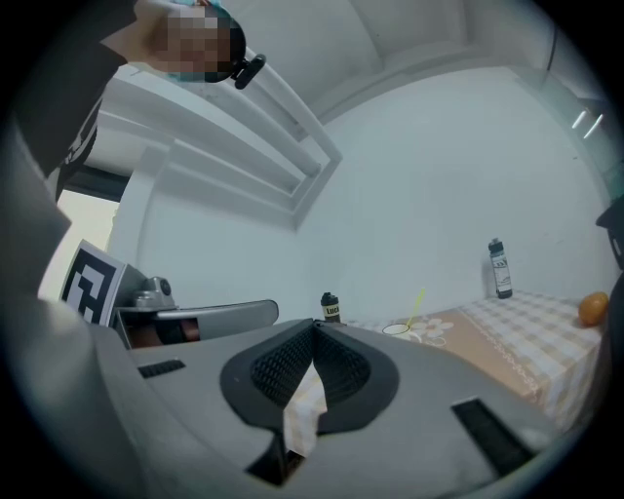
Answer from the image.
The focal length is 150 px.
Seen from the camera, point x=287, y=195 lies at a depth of 1216 mm.
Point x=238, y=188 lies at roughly 843 mm from the camera.
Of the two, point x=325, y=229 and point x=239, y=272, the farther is point x=325, y=229.
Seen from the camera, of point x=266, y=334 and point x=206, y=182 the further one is point x=206, y=182.
